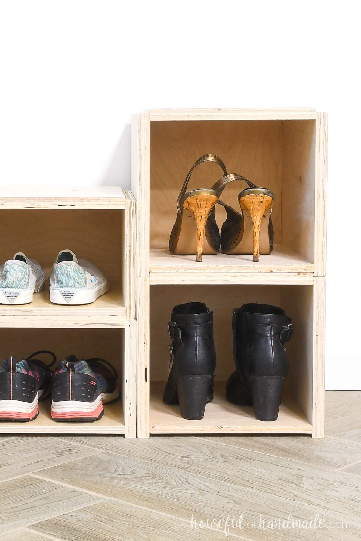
### Please compute the straight-line distance between the bronze strappy heel sandal at x=196, y=213 and the black ankle boot at x=191, y=359. Use m. Tell me briefly.
About 0.23 m.

### What is the direct line distance between the surface at x=245, y=90 and the surface at x=187, y=64 (m)? Tell me briefly.
roughly 0.12 m

### From the camera, how far is the surface at x=157, y=128 (m)? Tell me briefly.
Approximately 1.59 m.

### Can you tell if the black ankle boot at x=191, y=359 is more than 3 m away from the camera?
no

